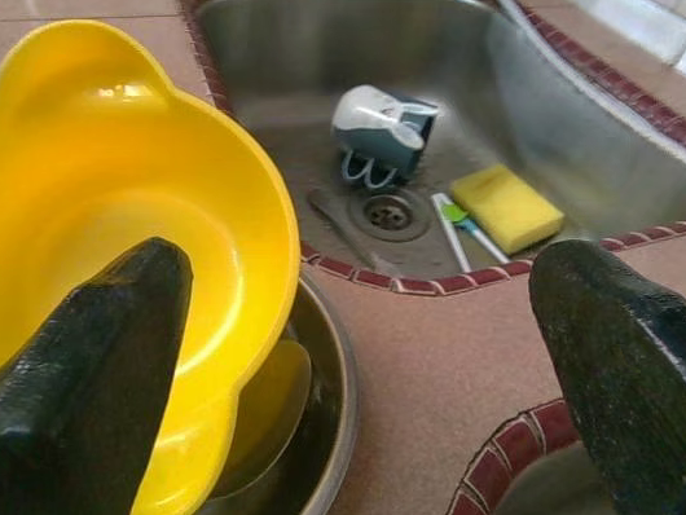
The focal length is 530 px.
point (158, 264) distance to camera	8.6 centimeters
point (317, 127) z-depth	60.6 centimeters
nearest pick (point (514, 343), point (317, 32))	point (514, 343)
